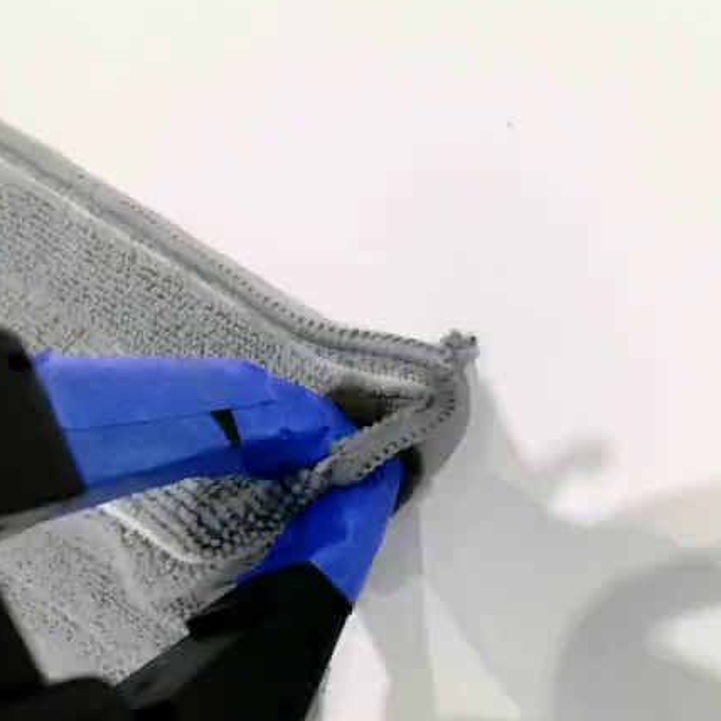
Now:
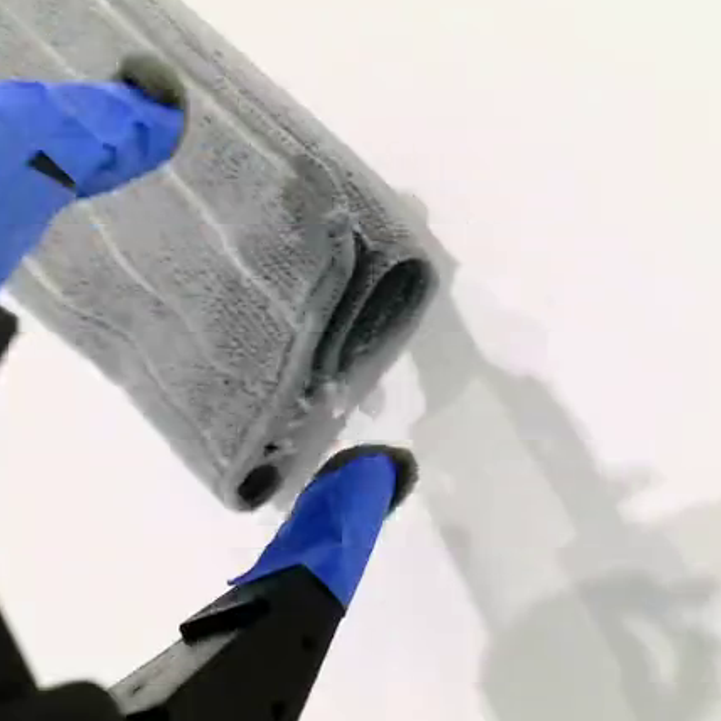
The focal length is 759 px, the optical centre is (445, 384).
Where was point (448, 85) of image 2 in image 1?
[580, 390]
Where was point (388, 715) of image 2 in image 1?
out of view
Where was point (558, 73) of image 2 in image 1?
out of view
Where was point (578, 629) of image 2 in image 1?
out of view
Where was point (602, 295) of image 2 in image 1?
out of view
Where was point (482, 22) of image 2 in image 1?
[617, 315]
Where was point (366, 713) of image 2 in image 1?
out of view
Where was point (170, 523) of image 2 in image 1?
out of view
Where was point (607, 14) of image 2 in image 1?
out of view
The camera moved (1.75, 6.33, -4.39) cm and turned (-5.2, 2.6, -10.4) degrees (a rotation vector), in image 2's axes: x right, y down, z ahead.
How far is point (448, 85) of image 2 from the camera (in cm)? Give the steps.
Match in image 1: (580, 390)
Lens distortion: small
Corrected for the turn = (580, 390) rotated by (5.2, -2.6, 10.4) degrees = (548, 343)
Shift in y = 343 - 85 = 258 px
Pixels from centre = 343 - 384 = -41 px
Depth = (focal length * move down - pixels from centre * move ahead) / shift = (759 * 6.33 - (-41) * (-4.39)) / 258 = (4804.47 - 179.99) / 258 = 4624.48 / 258 = 17.9 cm
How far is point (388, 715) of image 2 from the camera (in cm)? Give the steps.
Match in image 1: out of view, so can't triangulate
Depth ≈ 23.8 cm
